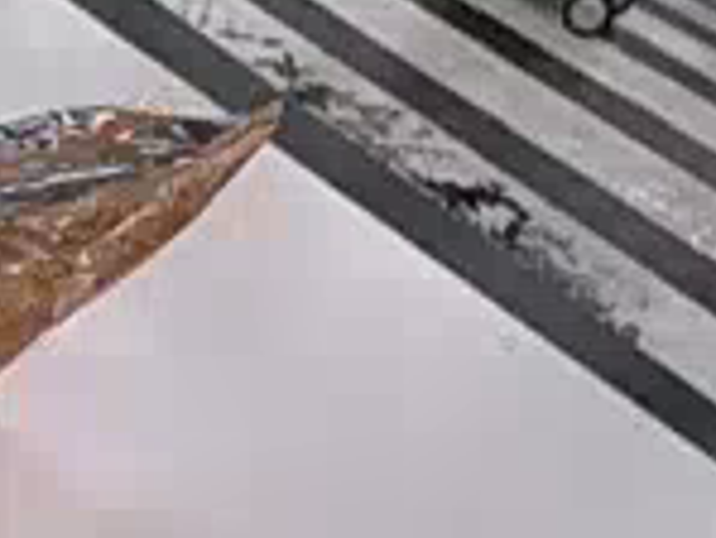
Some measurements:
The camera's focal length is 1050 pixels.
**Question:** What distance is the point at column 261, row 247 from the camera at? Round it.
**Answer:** Close to 2 feet.

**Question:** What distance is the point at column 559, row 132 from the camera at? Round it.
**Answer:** Close to 11 feet.

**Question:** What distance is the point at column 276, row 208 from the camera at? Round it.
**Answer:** Close to 2 feet.

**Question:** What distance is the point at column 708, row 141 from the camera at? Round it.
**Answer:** Close to 13 feet.

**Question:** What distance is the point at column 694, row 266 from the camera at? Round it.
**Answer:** Close to 10 feet.

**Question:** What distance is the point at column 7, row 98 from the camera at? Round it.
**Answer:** Close to 2 feet.

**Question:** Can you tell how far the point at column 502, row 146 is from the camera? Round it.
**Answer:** Around 10 feet.

